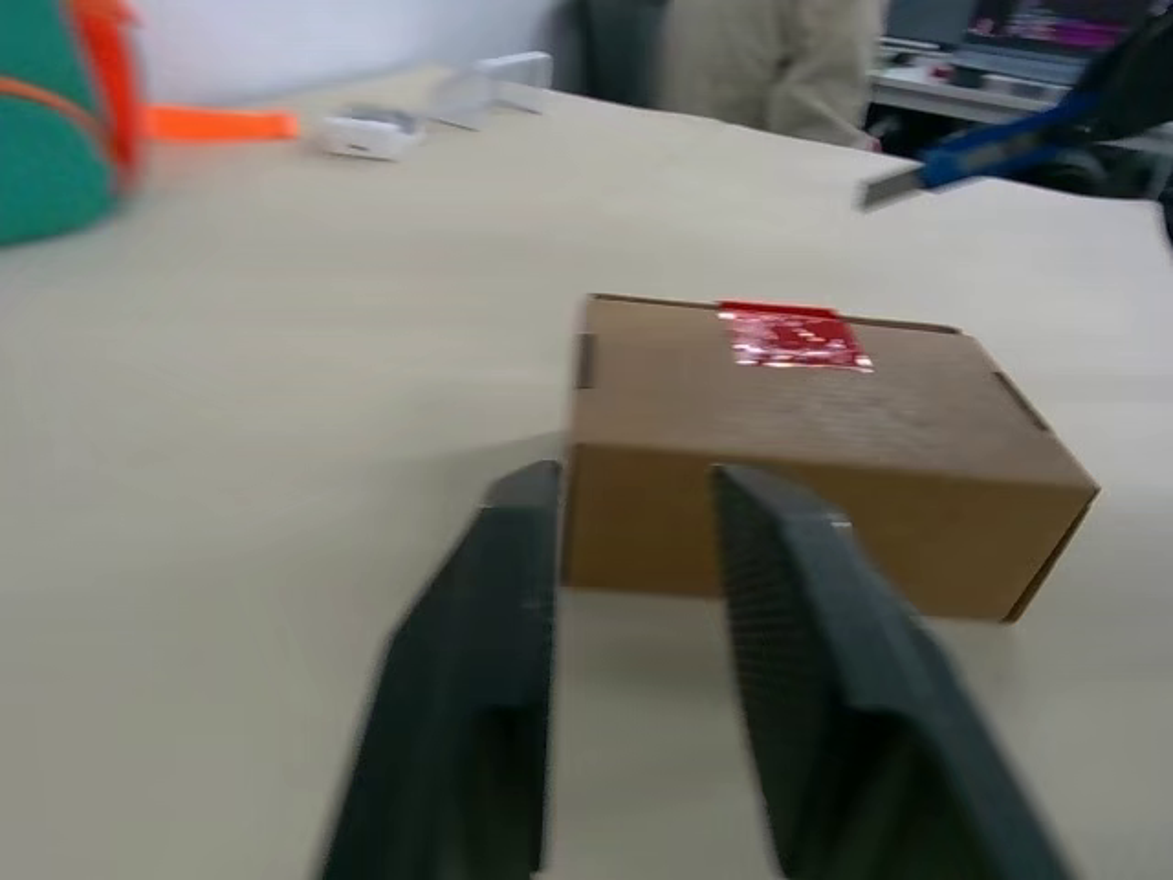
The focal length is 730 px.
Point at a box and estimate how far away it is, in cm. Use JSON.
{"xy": [983, 466], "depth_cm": 21.6}
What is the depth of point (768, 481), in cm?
9.1
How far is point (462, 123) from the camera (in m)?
0.66
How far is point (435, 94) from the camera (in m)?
0.67
